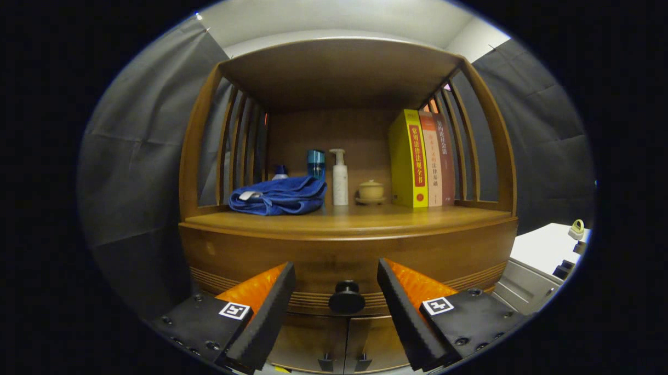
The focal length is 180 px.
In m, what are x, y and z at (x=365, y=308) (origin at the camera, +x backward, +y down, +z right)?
(-0.168, 0.168, 0.038)

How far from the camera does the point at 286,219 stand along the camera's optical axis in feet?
0.858

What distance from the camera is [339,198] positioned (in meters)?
0.502

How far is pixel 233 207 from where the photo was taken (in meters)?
0.321

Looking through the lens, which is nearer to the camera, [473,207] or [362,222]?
[362,222]

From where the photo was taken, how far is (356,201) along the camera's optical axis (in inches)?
20.43

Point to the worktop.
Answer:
(352, 219)

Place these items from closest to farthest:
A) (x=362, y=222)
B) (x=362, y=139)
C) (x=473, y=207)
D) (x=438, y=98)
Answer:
1. (x=362, y=222)
2. (x=473, y=207)
3. (x=438, y=98)
4. (x=362, y=139)

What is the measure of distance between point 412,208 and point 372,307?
9.43 inches

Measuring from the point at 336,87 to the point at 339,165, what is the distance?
10.12 inches

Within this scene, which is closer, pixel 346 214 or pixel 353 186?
pixel 346 214

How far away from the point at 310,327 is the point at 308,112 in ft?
2.127

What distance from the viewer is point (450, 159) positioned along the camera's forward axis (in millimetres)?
359

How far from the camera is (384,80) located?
0.376m

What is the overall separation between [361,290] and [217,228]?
0.203m

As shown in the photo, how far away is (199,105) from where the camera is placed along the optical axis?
22.9cm

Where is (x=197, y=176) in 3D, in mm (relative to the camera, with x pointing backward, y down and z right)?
(-248, -26, -241)

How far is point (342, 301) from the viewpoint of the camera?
0.470 feet
